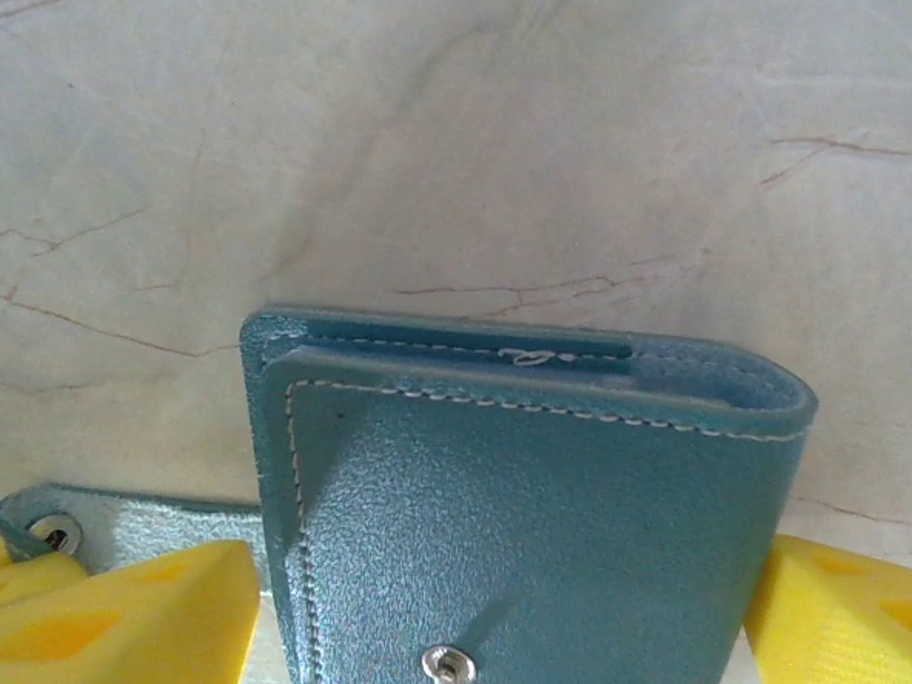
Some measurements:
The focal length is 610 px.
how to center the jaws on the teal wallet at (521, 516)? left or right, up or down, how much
0.3 cm right / 1.6 cm up.
